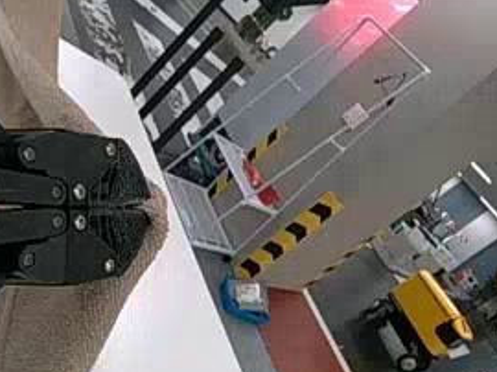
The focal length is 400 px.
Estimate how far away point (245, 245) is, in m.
2.46
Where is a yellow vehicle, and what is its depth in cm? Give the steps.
Location: (420, 321)
Edges: (395, 287), (440, 356)
Size in the image = √((440 - 395)² + (356 - 287)²) = 82 px
Real size ≈ 73.5 cm
Depth = focal length × real size / size in the image = 400 × 73.5 / 82 = 358.5 cm
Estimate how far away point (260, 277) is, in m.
2.58
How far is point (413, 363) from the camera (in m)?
3.71
